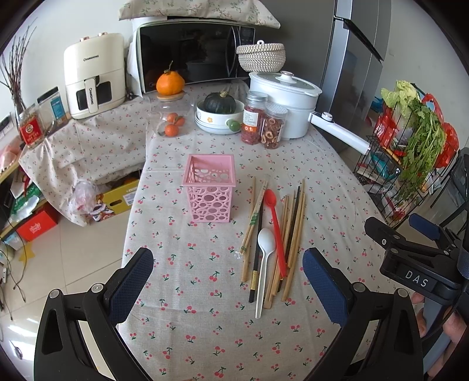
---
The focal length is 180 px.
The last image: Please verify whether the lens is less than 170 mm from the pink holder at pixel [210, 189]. nope
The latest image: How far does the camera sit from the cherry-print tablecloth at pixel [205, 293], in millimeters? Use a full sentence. Along the camera's viewing axis, the cherry-print tablecloth at pixel [205, 293] is 239 mm out.
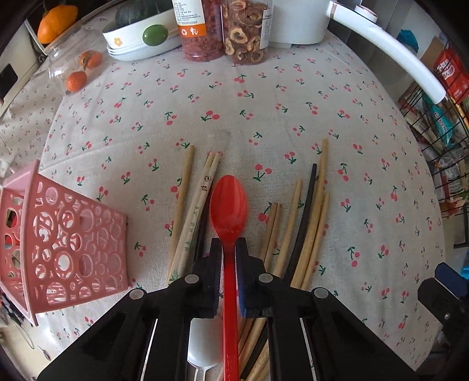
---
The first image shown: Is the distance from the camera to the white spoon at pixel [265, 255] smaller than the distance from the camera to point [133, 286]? nope
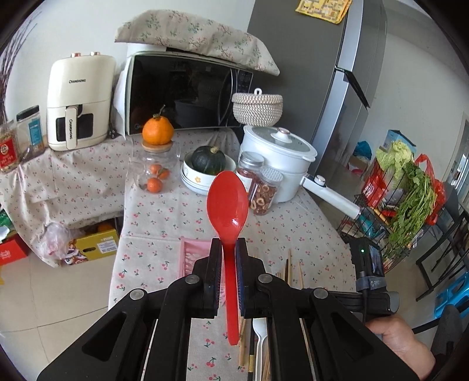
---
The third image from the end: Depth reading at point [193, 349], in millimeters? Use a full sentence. Along the camera's viewing axis, point [193, 349] is 177 mm out.
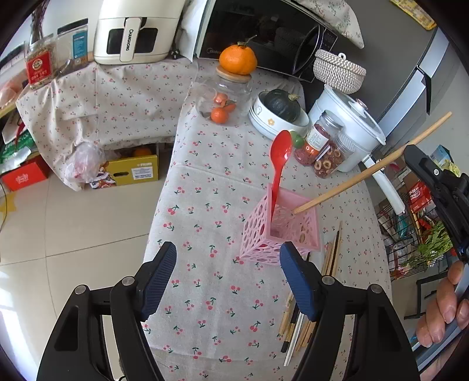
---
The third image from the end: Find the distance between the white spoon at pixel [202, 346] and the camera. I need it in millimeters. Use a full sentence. The camera is separated from the white spoon at pixel [202, 346] by 107 mm.
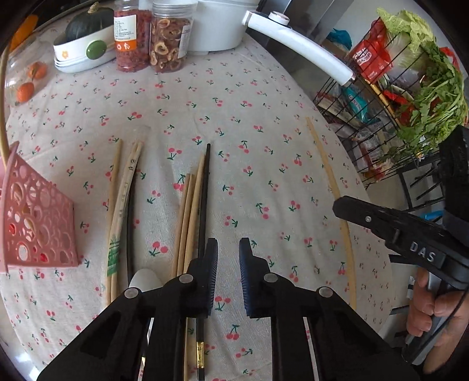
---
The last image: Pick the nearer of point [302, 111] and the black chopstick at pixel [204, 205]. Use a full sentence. Between point [302, 111] and the black chopstick at pixel [204, 205], the lens is nearest to the black chopstick at pixel [204, 205].
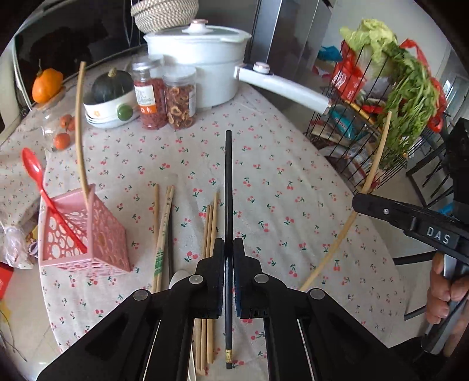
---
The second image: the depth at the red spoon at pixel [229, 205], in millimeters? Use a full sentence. The camera is separated from the red spoon at pixel [229, 205] by 130 mm.
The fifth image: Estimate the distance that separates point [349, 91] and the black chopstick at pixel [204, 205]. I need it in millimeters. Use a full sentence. Point [349, 91] and the black chopstick at pixel [204, 205] sit about 427 mm from each other.
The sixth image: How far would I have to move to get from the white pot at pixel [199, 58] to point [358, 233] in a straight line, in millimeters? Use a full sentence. The straight-line distance between the white pot at pixel [199, 58] and point [358, 233] is 423 mm.
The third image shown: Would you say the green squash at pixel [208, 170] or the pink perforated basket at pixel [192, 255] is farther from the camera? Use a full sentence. Of the green squash at pixel [208, 170] and the pink perforated basket at pixel [192, 255], the one with the larger depth is the green squash.
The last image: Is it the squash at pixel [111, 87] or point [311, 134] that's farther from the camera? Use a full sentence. Of the two, the squash at pixel [111, 87] and point [311, 134], the farther is point [311, 134].
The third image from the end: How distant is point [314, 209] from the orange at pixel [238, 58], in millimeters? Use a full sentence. The distance of the orange at pixel [238, 58] from point [314, 209] is about 318 mm.
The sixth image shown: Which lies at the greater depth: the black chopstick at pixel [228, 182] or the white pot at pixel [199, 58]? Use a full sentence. Ranking the black chopstick at pixel [228, 182] and the white pot at pixel [199, 58] by depth, the farther comes out as the white pot.
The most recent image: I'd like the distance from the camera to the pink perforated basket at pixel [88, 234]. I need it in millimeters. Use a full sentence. Seen from the camera, the pink perforated basket at pixel [88, 234] lies at a depth of 116 mm.
